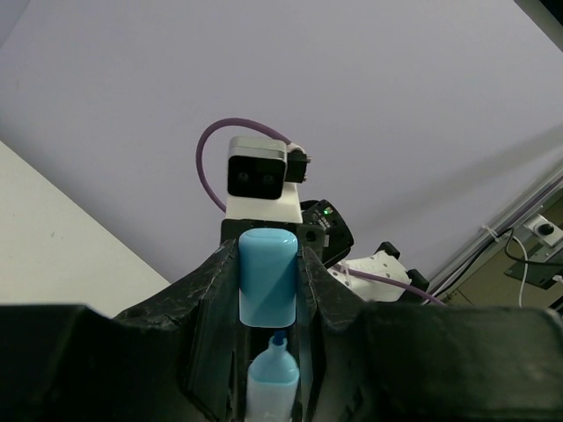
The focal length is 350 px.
point column 1, row 82 depth estimate: 71.4 centimetres.
depth excess of point column 354, row 197 over the light-blue cap at column 268, row 274: 58.1 centimetres.
sensor-to-point column 424, row 221 distance: 71.1 centimetres.
the light-blue cap at column 268, row 274 → point column 197, row 205 length: 64.5 centimetres.
point column 197, row 205 depth value: 75.0 centimetres.
lens-to-point column 476, row 190 distance: 68.5 centimetres.
point column 321, row 16 depth value: 64.5 centimetres.
